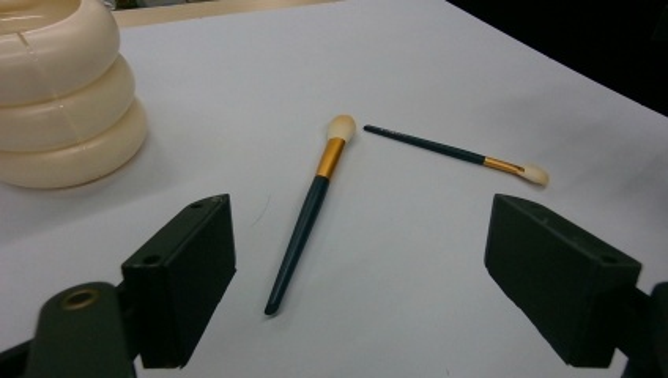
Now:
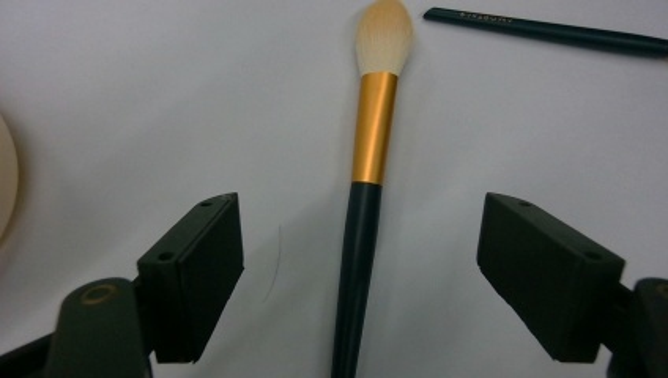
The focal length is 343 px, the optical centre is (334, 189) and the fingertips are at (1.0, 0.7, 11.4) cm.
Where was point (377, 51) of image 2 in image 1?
[337, 129]
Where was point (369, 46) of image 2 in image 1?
[333, 127]
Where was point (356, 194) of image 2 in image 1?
[316, 180]
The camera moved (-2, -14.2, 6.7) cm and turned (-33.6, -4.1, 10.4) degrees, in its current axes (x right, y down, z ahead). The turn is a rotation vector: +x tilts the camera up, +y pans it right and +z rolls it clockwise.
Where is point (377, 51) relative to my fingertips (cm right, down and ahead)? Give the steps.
Same point in image 1: (337, 129)
Lens distortion: small
With the camera's turn undone = (337, 129) rotated by (33.6, 4.1, -10.4) degrees = (330, -138)
Disparity in y = -138 − 51 = -189 px
Pixels from centre = -138 − 189 = -327 px
Depth = (focal length × move down − pixels from centre × move ahead) ÷ disparity = (343 × (-14.2) − (-327) × 6.7) ÷ (-189) = (-4870.6 − (-2190.9)) ÷ (-189) = -2679.7 ÷ (-189) = 14.2 cm
Right of the camera = (x − centre x) × depth ÷ focal length = (377 − 334) × 14.2 ÷ 343 = 1.8 cm
Down from the camera = (y − centre y) × depth ÷ focal length = (51 − 189) × 14.2 ÷ 343 = -5.7 cm
Offset = (right, down, depth) − fingertips = (1.8, -5.7, 14.2) − (1.0, 0.7, 11.4) = (0.8, -6.4, 2.8) cm
Between the fingers? no
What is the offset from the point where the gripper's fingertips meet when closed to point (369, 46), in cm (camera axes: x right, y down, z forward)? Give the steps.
Same point in image 1: (333, 127)
Lens distortion: small
With the camera's turn undone = (333, 127) rotated by (33.6, 4.1, -10.4) degrees = (324, -140)
Disparity in y = -140 − 46 = -186 px
Pixels from centre = -140 − 189 = -329 px
Depth = (focal length × move down − pixels from centre × move ahead) ÷ disparity = (343 × (-14.2) − (-329) × 6.7) ÷ (-186) = (-4870.6 − (-2204.3)) ÷ (-186) = -2666.3 ÷ (-186) = 14.3 cm
Right of the camera = (x − centre x) × depth ÷ focal length = (369 − 334) × 14.3 ÷ 343 = 1.5 cm
Down from the camera = (y − centre y) × depth ÷ focal length = (46 − 189) × 14.3 ÷ 343 = -6.0 cm
Offset = (right, down, depth) − fingertips = (1.5, -6.0, 14.3) − (1.0, 0.7, 11.4) = (0.5, -6.7, 2.9) cm
Between the fingers? no
